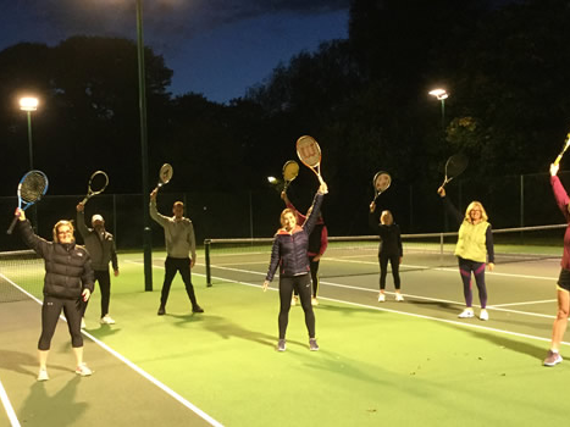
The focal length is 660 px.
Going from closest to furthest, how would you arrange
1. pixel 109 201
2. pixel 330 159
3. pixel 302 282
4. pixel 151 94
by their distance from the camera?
pixel 302 282 → pixel 109 201 → pixel 330 159 → pixel 151 94

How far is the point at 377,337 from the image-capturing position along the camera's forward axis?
9.02m

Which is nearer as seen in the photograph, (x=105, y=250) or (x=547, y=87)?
(x=105, y=250)

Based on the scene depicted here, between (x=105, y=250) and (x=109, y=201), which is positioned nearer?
(x=105, y=250)

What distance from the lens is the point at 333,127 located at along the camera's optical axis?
134ft

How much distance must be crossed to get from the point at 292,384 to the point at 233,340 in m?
2.37

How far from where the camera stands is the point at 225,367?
7.49 meters

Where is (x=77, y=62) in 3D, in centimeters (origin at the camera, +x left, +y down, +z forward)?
(1493, -1085, 4711)

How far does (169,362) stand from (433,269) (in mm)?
11845

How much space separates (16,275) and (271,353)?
13.7 meters

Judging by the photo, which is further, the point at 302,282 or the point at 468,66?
the point at 468,66

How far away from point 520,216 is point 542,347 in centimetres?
2415

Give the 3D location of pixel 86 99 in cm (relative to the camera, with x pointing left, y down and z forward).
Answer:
(1403, -806, 4622)

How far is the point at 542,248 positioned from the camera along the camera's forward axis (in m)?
26.8

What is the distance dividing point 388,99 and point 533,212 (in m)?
15.2

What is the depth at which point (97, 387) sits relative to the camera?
22.0 feet

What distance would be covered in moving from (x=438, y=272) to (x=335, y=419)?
12.0 metres

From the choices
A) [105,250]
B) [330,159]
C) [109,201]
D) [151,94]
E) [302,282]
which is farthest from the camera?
[151,94]

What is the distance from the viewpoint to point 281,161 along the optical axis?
4894 cm

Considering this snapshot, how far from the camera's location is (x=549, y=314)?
10711mm

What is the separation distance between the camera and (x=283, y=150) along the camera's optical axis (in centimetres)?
5014

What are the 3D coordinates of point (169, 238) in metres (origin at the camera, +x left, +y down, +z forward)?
(1.92, 0.41, 10.90)

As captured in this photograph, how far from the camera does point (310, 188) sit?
132ft
